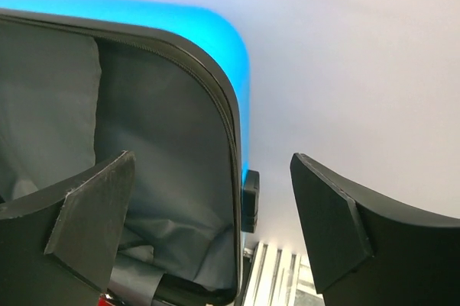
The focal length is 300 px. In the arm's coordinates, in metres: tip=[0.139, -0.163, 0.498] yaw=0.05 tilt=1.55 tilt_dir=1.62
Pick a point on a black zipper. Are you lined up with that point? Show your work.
Black zipper: at (141, 43)
Where the gripper would land if lowered vertically: (195, 291)
Offset right in the picture ≈ -0.044 m
Offset up in the picture ≈ 0.070 m
Picture right, in the arm's axes = (cos(yaw), sin(yaw)) = (cos(0.05), sin(0.05)) = (0.999, 0.050)
Picture up, in the arm's axes = (-sin(yaw), cos(yaw)) = (-0.050, 0.999)
Move = offset right × picture right + offset up × picture up = -0.044 × (0.999, 0.050) + 0.070 × (-0.050, 0.999) = (-0.047, 0.068) m
Goal = tip + move = (0.139, -0.163) + (-0.047, 0.068) = (0.092, -0.095) m
Distance to move = √((-0.047)² + 0.068²) = 0.083 m
Lined up (within 0.02 m)? 0.083 ≥ 0.02, so no
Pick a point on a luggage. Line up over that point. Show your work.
Luggage: at (83, 78)
Where the gripper would land if lowered vertically: (195, 291)
Offset right in the picture ≈ -0.123 m
Offset up in the picture ≈ 0.138 m
Picture right, in the arm's axes = (cos(yaw), sin(yaw)) = (cos(0.05), sin(0.05)) = (0.999, 0.050)
Picture up, in the arm's axes = (-sin(yaw), cos(yaw)) = (-0.050, 0.999)
Move = offset right × picture right + offset up × picture up = -0.123 × (0.999, 0.050) + 0.138 × (-0.050, 0.999) = (-0.130, 0.132) m
Goal = tip + move = (0.139, -0.163) + (-0.130, 0.132) = (0.009, -0.031) m
Distance to move = √((-0.130)² + 0.132²) = 0.185 m
Lined up before the move (within 0.02 m)? 0.185 ≥ 0.02, so no
